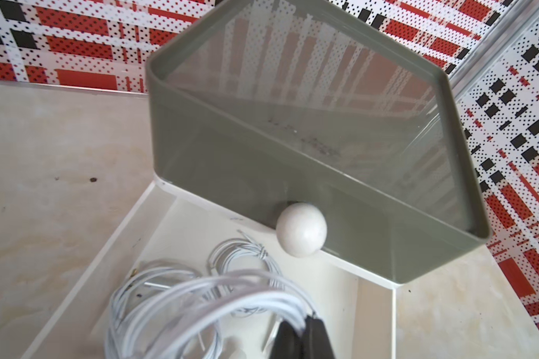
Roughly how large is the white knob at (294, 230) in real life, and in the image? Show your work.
Physical span ≈ 2.8 cm
Edges: (276, 230), (326, 230)
Span in pixels = 326 − 276 = 50 px
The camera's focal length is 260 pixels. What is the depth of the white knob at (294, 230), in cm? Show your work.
Distance = focal length × physical span / span in pixels = 260 × 2.8 / 50 = 14.6 cm
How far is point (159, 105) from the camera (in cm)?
12.4
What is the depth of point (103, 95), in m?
0.36
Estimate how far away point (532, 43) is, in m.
0.47
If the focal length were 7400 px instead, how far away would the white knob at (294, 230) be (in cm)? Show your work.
Distance = focal length × physical span / span in pixels = 7400 × 2.8 / 50 = 414.4 cm
